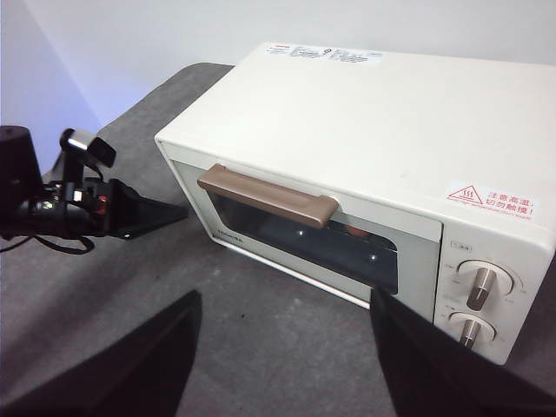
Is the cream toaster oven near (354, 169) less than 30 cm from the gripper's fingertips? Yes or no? yes
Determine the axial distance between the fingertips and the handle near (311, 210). approx. 18.3 cm
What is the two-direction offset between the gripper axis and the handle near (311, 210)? right 2.0 cm, down 4.2 cm
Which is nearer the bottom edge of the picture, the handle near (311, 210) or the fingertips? the fingertips
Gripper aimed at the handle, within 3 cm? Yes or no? no
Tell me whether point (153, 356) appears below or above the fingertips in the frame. below
